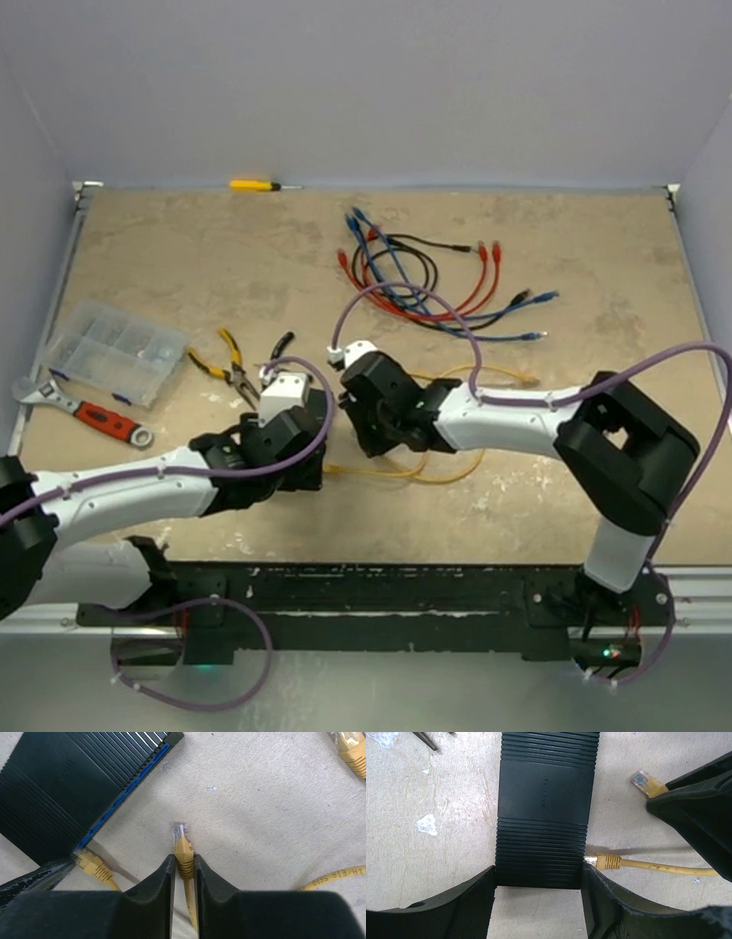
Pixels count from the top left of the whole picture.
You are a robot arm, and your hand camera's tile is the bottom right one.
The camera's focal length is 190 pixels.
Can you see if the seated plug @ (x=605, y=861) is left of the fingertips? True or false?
False
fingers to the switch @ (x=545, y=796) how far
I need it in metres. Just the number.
0.056
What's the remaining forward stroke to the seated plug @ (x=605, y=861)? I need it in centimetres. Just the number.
0.5
